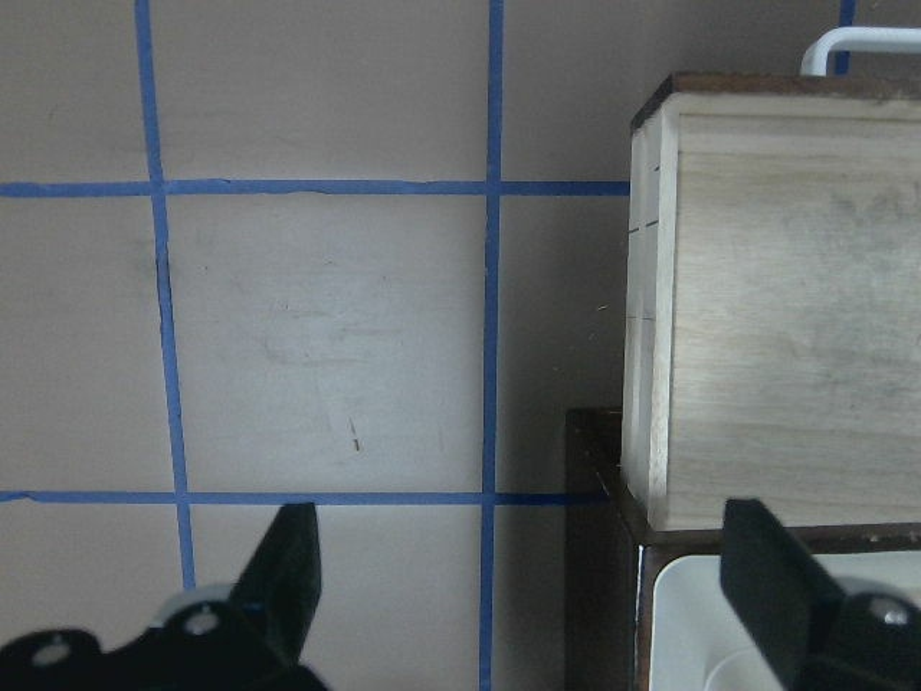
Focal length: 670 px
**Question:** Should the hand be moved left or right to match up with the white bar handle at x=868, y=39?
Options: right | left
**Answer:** right

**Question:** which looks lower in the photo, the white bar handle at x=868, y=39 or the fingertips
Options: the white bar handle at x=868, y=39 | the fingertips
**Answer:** the fingertips

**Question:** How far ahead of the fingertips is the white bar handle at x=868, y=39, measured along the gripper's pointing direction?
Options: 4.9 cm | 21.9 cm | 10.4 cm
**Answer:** 21.9 cm

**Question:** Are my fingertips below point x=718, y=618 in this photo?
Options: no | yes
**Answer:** no

